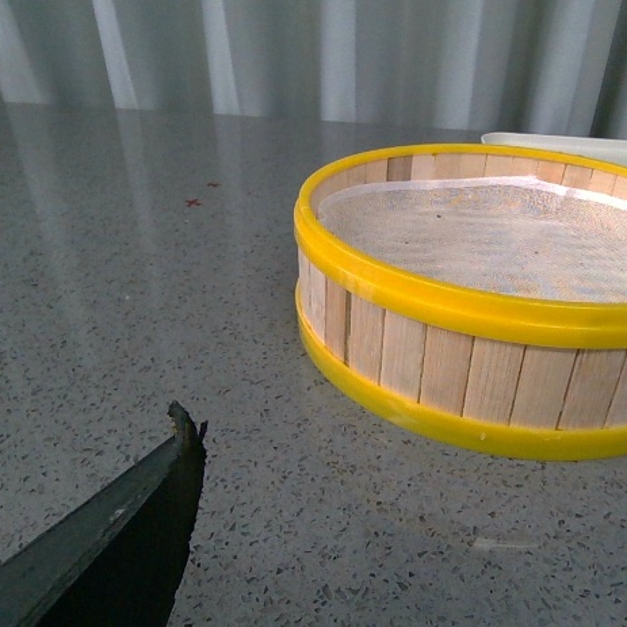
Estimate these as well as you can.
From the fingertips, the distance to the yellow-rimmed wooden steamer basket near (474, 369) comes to ninety-six millimetres.
